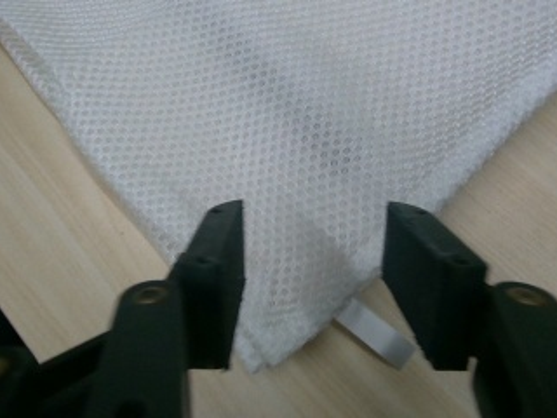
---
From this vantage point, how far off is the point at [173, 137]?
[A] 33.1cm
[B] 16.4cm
B
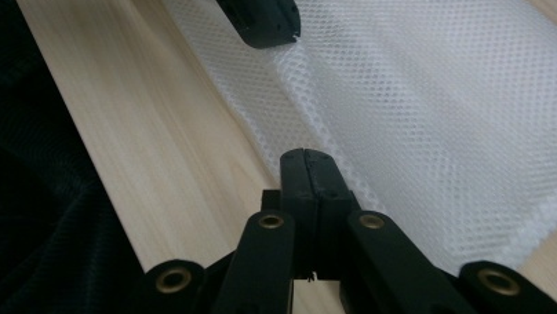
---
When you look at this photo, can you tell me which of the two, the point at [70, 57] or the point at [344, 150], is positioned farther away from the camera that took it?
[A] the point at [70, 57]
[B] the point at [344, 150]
A
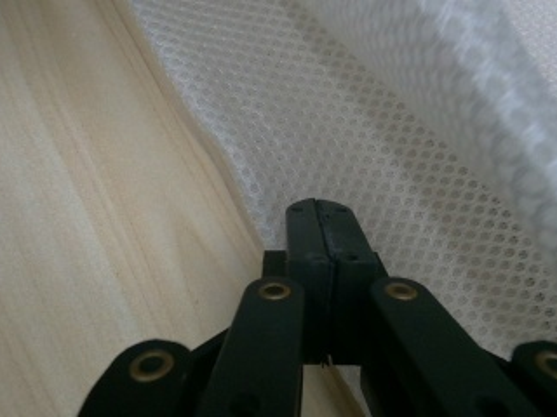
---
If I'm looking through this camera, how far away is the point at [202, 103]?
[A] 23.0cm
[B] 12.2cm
B
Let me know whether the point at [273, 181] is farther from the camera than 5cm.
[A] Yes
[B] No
A
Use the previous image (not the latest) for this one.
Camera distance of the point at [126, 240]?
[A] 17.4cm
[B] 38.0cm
A
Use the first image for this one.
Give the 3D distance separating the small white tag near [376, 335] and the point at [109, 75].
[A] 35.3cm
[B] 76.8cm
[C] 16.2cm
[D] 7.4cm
C
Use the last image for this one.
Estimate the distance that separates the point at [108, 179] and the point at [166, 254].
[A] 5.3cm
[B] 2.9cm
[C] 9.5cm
B
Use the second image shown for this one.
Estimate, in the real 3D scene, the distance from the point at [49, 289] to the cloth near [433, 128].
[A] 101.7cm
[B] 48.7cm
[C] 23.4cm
C
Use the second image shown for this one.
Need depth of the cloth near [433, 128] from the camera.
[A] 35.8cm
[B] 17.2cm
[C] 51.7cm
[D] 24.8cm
B
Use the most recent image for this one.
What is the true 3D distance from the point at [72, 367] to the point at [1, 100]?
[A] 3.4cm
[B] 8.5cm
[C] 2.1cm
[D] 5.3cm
B
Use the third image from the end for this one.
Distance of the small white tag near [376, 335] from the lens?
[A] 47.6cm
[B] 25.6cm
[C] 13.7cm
C
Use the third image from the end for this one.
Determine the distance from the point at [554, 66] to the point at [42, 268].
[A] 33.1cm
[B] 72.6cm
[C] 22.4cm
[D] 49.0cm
C
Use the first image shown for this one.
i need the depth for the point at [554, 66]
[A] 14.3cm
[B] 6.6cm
A
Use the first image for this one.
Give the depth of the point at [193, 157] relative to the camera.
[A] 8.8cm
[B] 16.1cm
B
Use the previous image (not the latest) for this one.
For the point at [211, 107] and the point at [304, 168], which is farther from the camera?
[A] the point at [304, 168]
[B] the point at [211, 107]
B
